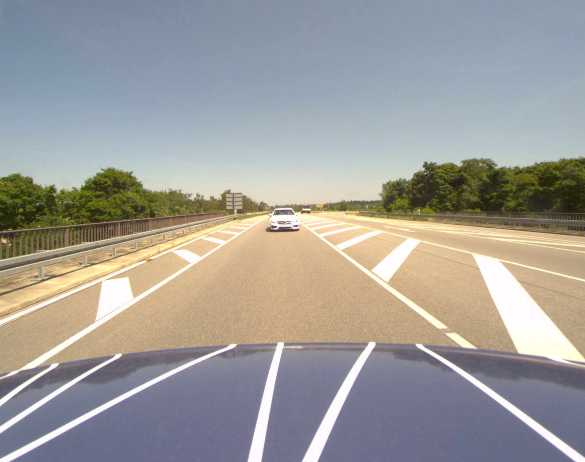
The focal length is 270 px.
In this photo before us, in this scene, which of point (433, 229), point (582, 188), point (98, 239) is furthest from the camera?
point (582, 188)

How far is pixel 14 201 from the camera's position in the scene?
32.7 m

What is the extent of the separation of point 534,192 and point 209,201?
50.1m

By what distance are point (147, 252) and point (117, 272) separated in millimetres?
3112

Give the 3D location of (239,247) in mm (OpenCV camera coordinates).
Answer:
(-2261, 653, 11258)

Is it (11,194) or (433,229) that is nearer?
(433,229)

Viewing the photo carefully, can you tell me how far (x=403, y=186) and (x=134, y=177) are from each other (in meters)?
49.4

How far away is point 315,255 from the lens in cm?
919

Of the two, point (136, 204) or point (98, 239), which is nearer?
point (98, 239)

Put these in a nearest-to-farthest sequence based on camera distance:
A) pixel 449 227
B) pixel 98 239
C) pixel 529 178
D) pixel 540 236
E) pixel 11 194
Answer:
pixel 98 239
pixel 540 236
pixel 449 227
pixel 11 194
pixel 529 178

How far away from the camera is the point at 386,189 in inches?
2901

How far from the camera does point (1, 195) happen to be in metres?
32.7

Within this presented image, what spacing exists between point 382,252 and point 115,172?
38089 millimetres

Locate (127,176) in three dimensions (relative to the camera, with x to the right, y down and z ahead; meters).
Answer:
(-23.15, -7.61, 36.16)

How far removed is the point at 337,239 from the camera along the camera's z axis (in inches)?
503

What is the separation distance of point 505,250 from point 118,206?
38220 mm

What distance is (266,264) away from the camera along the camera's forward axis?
793 centimetres

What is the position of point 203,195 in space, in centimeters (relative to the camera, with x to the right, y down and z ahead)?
(-1431, -573, 4202)

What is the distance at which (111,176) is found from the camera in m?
34.5

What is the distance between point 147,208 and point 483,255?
126 feet

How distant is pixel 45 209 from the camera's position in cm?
3615

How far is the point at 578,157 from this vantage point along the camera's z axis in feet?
149

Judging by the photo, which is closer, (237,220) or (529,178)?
(237,220)
